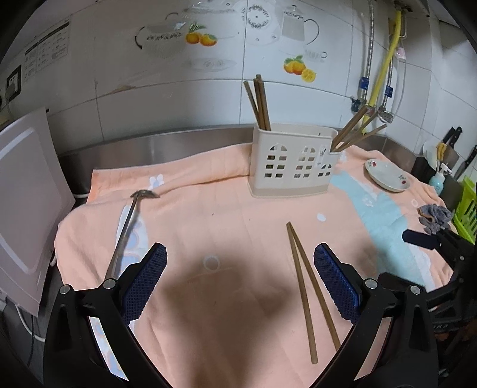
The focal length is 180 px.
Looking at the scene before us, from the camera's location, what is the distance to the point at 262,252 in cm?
26.9

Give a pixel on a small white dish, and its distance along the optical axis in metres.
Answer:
(386,179), 0.476 metres

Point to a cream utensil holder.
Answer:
(293, 163)

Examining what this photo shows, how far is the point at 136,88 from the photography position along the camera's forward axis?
0.954 ft

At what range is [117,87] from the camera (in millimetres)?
272

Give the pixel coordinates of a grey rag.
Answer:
[434, 216]

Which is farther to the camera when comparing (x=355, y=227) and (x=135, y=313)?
(x=355, y=227)

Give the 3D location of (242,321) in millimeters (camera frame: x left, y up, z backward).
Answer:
(-2, -155, -181)

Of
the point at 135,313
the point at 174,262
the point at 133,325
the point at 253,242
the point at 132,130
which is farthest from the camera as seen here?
the point at 132,130

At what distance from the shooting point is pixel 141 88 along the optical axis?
29.5 cm

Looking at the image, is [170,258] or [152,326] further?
[170,258]

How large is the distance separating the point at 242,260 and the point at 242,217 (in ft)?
0.292

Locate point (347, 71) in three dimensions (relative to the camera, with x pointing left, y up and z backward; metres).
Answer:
(-0.315, 0.356, -0.386)

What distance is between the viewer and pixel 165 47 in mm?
257

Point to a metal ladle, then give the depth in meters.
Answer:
[127,230], 0.269 meters

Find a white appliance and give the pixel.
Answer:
(27, 203)

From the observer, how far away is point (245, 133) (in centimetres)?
40.2

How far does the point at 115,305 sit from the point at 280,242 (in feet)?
0.869

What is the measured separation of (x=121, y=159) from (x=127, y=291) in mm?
373

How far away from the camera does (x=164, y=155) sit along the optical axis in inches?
14.75

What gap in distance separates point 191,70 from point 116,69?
166 mm

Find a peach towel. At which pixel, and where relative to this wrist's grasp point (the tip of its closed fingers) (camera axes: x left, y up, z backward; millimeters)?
(239, 227), offset (2, -23, -177)

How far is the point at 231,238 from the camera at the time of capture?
28.9cm
